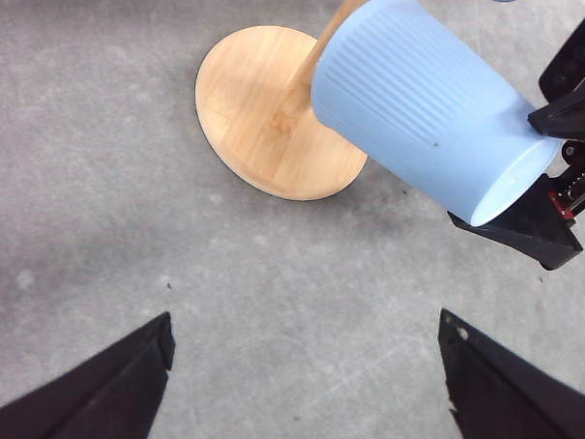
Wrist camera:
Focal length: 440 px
The point at (290,307) — depth, in mm? Leave out the unit. -> 320
What's the camera's distance to the point at (360,211), in mm? Leave out the unit. -> 368
Tell me how far into the scene the point at (143,126) sits, measured from the camera. Give it in mm. Leave out the unit. -> 316
Distance from the point at (159,64) to the point at (290,307), in mm? Leave out the unit. -> 206
From where the camera stands, is the point at (159,64) or the point at (19,217) closer? -> point at (19,217)
What is the depth value of the point at (208,150), in mm? Leave out the unit. -> 330
What is the depth value of the point at (293,343), in mm? Leave out the unit. -> 312
